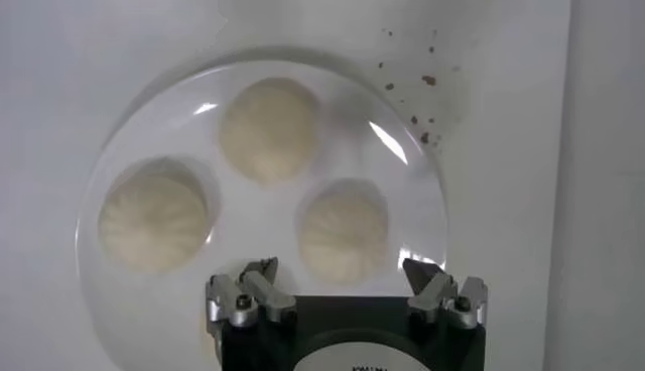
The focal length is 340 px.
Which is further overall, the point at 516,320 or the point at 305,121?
the point at 516,320

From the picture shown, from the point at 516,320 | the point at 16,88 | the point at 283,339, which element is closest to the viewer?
the point at 283,339

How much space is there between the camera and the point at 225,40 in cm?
29.6

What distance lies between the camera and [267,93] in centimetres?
28.1

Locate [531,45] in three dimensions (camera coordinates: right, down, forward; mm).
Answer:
(207, -144, 333)

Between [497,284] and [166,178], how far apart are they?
336 millimetres

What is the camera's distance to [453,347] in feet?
0.445

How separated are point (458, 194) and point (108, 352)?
35.5 cm

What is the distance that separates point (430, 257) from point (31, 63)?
0.390 meters

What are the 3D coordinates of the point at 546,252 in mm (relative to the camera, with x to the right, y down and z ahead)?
(232, 66, 349)

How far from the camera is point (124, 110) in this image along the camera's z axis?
28.8 cm

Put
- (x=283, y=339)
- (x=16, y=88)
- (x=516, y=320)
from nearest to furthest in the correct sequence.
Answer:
(x=283, y=339) → (x=16, y=88) → (x=516, y=320)

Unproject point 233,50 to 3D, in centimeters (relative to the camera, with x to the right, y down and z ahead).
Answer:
(-8.3, -12.3, 29.7)

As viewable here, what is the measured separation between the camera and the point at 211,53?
295 mm

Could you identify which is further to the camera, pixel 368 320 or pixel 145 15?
pixel 145 15

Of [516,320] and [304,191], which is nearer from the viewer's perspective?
[304,191]

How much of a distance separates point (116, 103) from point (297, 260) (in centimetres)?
21.1

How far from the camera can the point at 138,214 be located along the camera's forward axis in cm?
26.3

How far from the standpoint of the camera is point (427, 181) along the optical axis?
313 millimetres

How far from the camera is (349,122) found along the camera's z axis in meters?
0.300

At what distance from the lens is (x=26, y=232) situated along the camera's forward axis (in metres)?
0.282

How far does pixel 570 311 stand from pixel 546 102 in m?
0.224

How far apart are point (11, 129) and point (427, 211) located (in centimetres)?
36.8
